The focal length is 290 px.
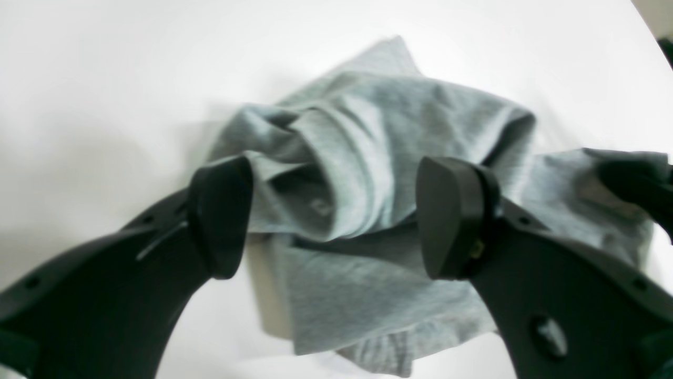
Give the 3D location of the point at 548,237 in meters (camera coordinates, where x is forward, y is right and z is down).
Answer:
(0.063, 0.046, 0.010)

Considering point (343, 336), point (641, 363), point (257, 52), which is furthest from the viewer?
point (257, 52)

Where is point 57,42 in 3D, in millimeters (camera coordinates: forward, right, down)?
(208, -212, -112)

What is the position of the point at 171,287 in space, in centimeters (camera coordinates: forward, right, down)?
(7.4, -4.4, 2.5)

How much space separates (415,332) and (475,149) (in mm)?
134

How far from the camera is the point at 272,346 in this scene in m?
0.184

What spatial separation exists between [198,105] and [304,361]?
202 millimetres

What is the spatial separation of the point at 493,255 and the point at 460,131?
0.347 feet

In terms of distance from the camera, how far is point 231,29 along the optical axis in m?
0.250

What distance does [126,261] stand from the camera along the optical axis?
0.061 meters

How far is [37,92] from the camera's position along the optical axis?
0.635 ft

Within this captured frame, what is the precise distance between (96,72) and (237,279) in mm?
186

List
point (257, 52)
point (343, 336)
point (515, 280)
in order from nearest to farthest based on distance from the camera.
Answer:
point (515, 280)
point (343, 336)
point (257, 52)

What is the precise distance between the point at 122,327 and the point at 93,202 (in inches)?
6.65

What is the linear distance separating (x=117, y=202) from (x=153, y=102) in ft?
0.257

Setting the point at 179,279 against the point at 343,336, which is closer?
the point at 179,279

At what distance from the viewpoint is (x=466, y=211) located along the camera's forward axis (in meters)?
0.074

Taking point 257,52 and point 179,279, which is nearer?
point 179,279

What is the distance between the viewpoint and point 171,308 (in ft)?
0.242

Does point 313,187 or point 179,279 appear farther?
point 313,187

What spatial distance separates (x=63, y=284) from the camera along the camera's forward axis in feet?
0.161

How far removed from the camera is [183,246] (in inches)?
2.97

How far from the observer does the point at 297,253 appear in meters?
0.183
